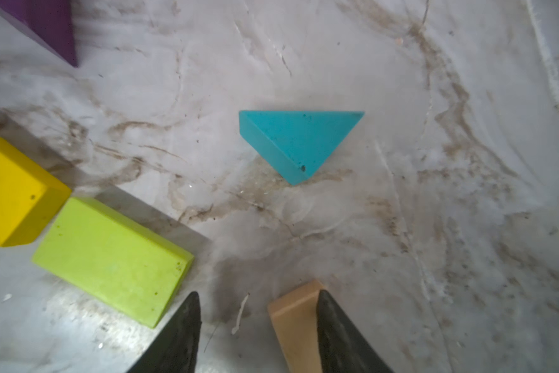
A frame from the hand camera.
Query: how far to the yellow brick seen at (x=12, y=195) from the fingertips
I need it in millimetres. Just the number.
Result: 117
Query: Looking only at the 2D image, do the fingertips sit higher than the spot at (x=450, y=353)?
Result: yes
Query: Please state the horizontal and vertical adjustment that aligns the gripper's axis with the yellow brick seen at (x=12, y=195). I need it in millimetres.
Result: left 108; up 42
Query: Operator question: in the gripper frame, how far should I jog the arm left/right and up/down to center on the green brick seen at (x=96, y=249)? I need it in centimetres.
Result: left 7.1; up 2.2
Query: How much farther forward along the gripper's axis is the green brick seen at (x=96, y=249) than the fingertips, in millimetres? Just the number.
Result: 7
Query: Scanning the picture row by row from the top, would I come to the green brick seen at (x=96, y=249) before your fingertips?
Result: yes
